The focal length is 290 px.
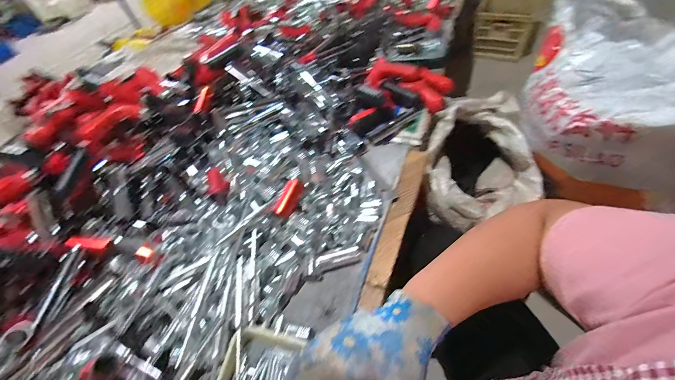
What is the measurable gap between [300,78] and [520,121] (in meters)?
0.547

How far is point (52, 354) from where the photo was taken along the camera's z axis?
393mm

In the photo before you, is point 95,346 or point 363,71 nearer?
point 95,346

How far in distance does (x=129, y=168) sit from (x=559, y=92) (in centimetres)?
87.0

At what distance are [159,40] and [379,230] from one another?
55.51 inches

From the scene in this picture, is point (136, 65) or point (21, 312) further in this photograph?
point (136, 65)

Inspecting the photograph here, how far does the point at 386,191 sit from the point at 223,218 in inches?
11.49

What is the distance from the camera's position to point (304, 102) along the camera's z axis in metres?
0.694

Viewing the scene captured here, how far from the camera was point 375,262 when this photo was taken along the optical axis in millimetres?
470

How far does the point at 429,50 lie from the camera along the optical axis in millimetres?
810

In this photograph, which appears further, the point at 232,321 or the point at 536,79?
the point at 536,79

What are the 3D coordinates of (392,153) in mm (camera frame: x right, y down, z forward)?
(115, -77, 605)

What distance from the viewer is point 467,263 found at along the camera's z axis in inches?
13.33

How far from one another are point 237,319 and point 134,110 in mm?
541

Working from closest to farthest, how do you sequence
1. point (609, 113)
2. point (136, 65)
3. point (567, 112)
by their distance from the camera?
point (609, 113), point (567, 112), point (136, 65)

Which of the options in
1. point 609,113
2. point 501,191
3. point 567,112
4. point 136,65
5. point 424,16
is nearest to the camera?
point 609,113

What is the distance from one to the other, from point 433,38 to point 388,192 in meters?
0.568

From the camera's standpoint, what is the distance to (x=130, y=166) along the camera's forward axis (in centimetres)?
60.3

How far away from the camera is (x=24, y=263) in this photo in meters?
0.478

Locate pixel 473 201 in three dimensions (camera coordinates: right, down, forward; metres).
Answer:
(0.290, 0.024, 0.612)

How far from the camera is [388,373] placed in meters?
0.225

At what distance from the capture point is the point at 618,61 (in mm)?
509

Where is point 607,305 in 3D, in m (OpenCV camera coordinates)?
(0.207, 0.089, 0.221)
